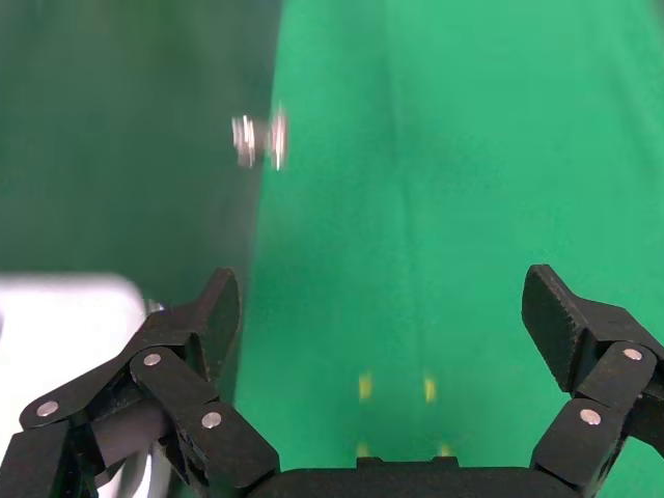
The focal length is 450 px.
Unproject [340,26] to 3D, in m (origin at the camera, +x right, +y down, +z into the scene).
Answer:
(0.012, -0.287, 0.585)

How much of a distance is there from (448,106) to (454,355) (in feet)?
0.948

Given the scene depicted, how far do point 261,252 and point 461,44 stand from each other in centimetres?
36.4

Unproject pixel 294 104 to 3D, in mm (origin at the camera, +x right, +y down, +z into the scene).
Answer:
(-44, -171, 541)

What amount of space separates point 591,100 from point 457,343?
0.340 m

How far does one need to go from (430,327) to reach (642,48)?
0.458 m

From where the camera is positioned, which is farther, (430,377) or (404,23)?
(404,23)

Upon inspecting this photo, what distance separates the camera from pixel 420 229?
46.7 cm

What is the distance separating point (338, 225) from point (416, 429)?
0.700 ft

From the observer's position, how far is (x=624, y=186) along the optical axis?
1.527ft

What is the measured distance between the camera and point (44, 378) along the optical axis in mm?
449

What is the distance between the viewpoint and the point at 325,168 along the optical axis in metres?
0.504

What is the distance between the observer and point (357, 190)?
49.0 centimetres

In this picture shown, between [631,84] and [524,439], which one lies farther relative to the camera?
[631,84]

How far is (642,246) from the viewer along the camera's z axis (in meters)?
0.436

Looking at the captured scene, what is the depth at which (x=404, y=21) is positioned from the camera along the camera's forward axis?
0.585 m

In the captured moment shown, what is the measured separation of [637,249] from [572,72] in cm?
24.0

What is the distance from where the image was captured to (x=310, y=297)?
453mm

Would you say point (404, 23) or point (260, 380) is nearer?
point (260, 380)

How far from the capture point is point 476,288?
435 millimetres

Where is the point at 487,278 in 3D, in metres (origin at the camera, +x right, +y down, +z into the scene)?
(0.153, 0.029, 0.438)
